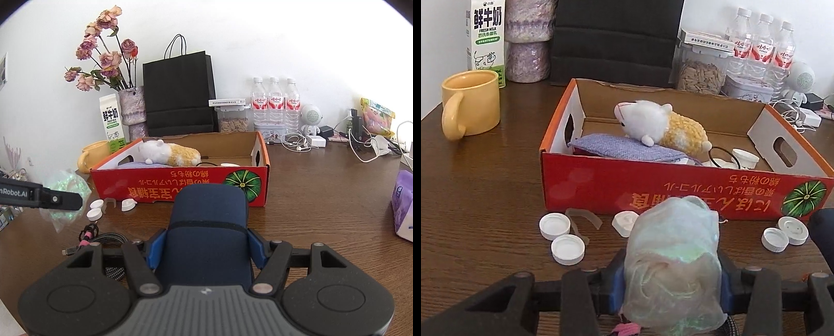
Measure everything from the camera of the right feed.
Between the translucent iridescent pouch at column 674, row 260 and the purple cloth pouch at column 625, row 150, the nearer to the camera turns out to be the translucent iridescent pouch.
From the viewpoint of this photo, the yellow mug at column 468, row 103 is 0.395 metres away.
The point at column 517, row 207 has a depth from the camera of 0.311 metres.
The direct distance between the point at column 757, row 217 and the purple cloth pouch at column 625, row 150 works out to 0.166 metres.
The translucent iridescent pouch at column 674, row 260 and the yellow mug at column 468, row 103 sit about 0.400 metres from each other.
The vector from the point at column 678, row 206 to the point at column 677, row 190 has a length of 0.164 metres.
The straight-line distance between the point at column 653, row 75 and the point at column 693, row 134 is 0.290 metres.
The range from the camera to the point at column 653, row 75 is 0.629 metres.
